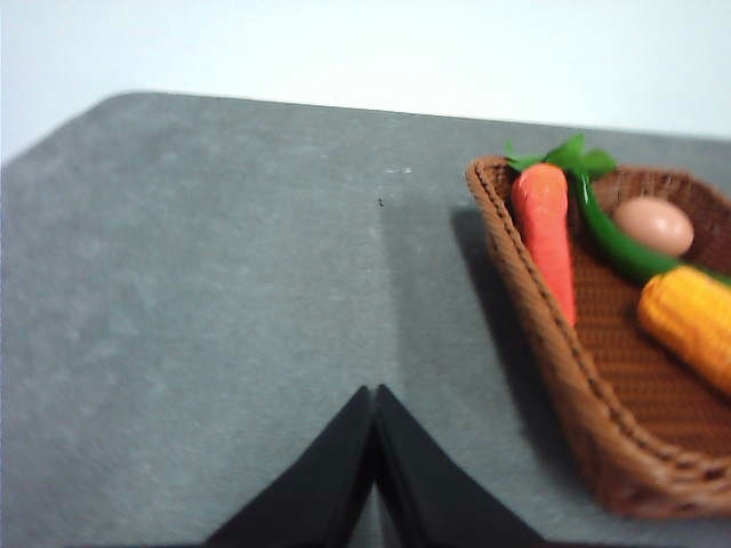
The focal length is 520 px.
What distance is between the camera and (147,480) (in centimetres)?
22.8

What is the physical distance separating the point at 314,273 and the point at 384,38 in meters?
0.42

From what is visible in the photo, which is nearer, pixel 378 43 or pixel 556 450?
pixel 556 450

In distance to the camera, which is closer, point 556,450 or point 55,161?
point 556,450

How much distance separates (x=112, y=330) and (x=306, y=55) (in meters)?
0.48

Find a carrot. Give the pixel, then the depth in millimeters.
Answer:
[547, 234], 350 millimeters

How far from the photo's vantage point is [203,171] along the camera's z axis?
1.624 feet

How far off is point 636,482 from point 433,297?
0.614ft

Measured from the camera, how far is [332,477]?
81 millimetres

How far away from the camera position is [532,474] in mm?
249

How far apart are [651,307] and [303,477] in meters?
0.29

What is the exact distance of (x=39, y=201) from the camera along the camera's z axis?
0.42 metres

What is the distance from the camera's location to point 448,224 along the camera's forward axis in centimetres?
45.3

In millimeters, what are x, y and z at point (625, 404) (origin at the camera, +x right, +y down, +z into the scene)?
(135, 70, 280)

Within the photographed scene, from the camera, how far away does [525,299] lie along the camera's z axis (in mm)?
266

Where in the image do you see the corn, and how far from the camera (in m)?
(688,323), 0.291 m

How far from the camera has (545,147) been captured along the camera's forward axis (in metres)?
0.64

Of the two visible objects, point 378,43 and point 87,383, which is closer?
point 87,383

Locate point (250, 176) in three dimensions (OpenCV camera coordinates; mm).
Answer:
(-118, -94, 497)
